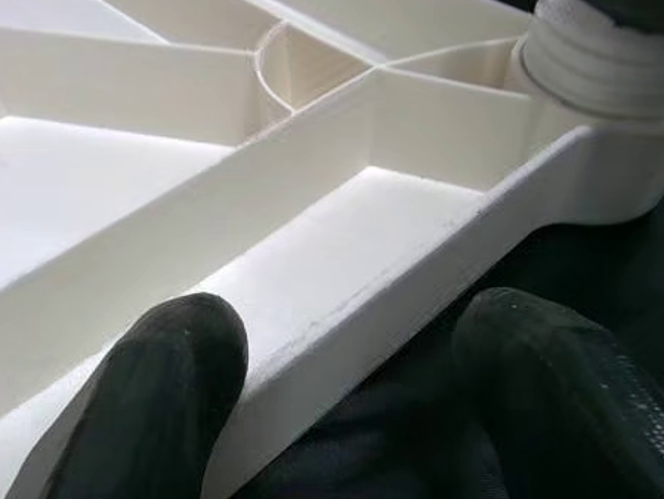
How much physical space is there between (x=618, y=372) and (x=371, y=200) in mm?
113

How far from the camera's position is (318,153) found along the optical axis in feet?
0.550

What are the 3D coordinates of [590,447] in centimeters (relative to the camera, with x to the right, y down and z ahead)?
(2.7, 2.1, 6.4)

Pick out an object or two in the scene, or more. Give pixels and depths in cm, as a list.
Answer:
- corner socket [624,70]: 14.2 cm

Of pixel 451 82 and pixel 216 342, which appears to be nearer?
pixel 216 342

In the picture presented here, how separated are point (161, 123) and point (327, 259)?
0.069 m

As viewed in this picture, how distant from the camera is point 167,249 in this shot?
139mm

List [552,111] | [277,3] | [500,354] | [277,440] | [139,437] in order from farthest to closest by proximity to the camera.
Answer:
[277,3] → [552,111] → [277,440] → [500,354] → [139,437]

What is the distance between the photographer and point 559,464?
0.070 meters

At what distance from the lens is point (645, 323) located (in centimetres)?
14.8

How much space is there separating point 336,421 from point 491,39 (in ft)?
0.416

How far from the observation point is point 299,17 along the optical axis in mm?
224

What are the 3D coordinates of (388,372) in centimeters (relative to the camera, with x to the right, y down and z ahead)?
(1.2, 2.7, 13.0)

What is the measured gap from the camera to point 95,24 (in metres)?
0.221

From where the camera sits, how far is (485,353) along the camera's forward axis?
88 mm

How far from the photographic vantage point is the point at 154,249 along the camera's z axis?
135 millimetres

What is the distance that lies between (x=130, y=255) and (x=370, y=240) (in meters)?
0.062

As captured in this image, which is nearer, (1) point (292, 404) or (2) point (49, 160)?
(1) point (292, 404)
